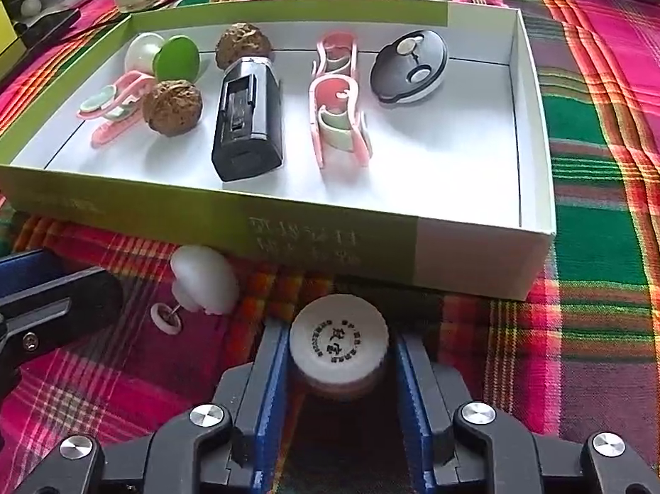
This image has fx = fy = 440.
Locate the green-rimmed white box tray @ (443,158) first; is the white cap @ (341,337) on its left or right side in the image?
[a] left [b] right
[a]
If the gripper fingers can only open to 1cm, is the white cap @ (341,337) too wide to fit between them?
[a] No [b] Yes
[b]
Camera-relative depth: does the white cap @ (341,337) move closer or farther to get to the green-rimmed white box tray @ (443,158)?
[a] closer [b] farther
[b]
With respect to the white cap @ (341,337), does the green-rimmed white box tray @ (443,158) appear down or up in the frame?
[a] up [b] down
[a]
